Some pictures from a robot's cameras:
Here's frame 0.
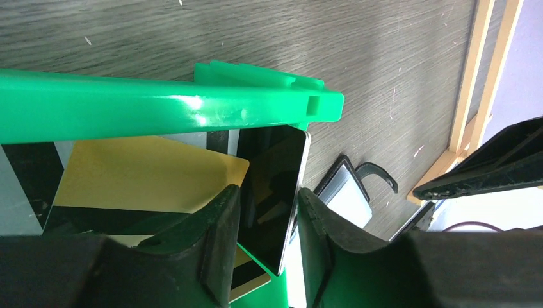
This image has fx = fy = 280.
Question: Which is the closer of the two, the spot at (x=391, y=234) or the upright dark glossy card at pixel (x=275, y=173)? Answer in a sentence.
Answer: Between the spot at (x=391, y=234) and the upright dark glossy card at pixel (x=275, y=173), the one that comes first in depth is the upright dark glossy card at pixel (x=275, y=173).

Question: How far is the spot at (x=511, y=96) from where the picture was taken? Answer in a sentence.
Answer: The distance from the camera to the spot at (x=511, y=96) is 54.6 centimetres.

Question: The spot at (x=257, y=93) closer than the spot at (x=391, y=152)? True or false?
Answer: True

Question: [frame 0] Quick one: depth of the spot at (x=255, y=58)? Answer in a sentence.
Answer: The spot at (x=255, y=58) lies at roughly 16.2 centimetres from the camera.

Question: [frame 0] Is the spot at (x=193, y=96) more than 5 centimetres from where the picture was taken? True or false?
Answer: True

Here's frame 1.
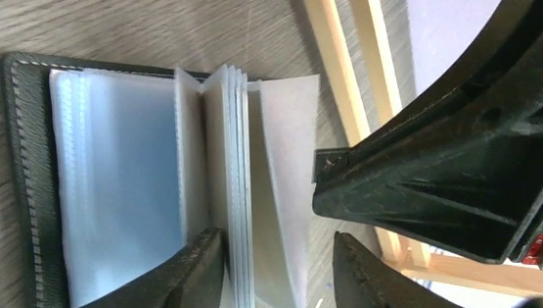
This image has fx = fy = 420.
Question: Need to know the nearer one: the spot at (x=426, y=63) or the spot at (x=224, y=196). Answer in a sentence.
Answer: Of the spot at (x=426, y=63) and the spot at (x=224, y=196), the camera is closer to the spot at (x=224, y=196).

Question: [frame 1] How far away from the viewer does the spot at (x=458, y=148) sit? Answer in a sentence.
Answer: The range from the camera to the spot at (x=458, y=148) is 13.7 centimetres.

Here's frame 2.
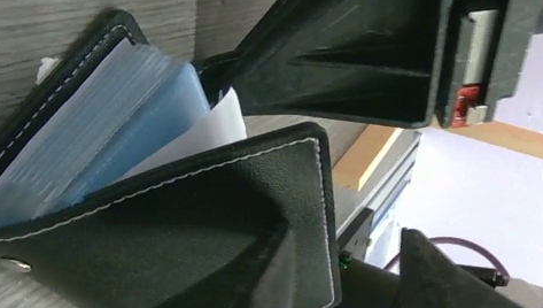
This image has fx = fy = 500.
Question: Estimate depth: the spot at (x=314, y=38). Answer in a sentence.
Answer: As far as I can tell, the spot at (x=314, y=38) is 16.5 centimetres from the camera.

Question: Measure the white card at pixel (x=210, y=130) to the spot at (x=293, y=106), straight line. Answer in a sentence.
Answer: The distance separating the white card at pixel (x=210, y=130) and the spot at (x=293, y=106) is roughly 4.7 centimetres.

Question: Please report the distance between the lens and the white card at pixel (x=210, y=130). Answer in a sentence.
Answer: The photo places the white card at pixel (x=210, y=130) at a depth of 14.7 centimetres.

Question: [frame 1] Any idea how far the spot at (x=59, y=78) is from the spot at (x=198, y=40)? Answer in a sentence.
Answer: The 3D distance between the spot at (x=59, y=78) and the spot at (x=198, y=40) comes to 6.8 centimetres.

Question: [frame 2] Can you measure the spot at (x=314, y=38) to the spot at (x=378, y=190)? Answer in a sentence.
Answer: The actual distance between the spot at (x=314, y=38) and the spot at (x=378, y=190) is close to 37.8 centimetres.

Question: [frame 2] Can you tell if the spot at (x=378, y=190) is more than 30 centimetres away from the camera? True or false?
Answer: True

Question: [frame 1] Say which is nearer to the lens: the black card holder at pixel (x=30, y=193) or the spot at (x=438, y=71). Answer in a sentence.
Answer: Between the black card holder at pixel (x=30, y=193) and the spot at (x=438, y=71), the lens is nearest to the black card holder at pixel (x=30, y=193).

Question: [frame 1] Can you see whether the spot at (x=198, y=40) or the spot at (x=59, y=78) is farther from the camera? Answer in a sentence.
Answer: Looking at the spot at (x=198, y=40) and the spot at (x=59, y=78), the one further back is the spot at (x=198, y=40).

